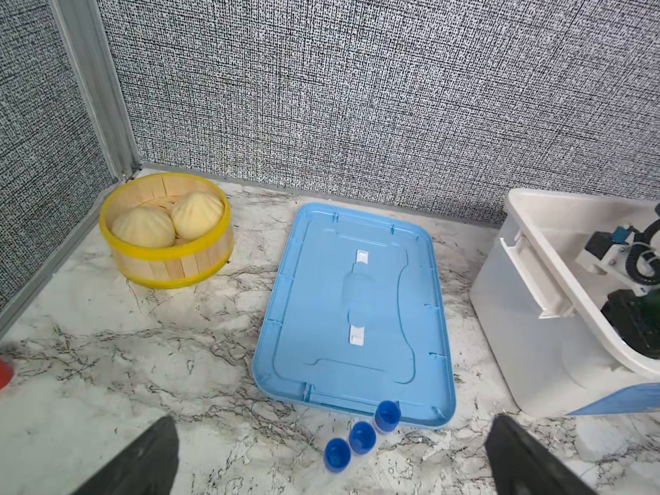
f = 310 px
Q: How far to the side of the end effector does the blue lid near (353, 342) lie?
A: right 3.3 cm
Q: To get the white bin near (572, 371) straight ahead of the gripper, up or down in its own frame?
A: down
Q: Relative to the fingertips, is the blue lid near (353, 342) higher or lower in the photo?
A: higher
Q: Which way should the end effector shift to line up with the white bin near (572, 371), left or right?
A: right
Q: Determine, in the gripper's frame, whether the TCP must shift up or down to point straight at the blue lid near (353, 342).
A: down
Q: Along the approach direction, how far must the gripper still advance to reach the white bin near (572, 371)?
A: about 16.7 cm
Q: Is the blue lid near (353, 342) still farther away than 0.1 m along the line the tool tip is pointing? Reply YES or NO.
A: YES
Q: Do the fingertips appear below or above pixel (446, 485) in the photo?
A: above
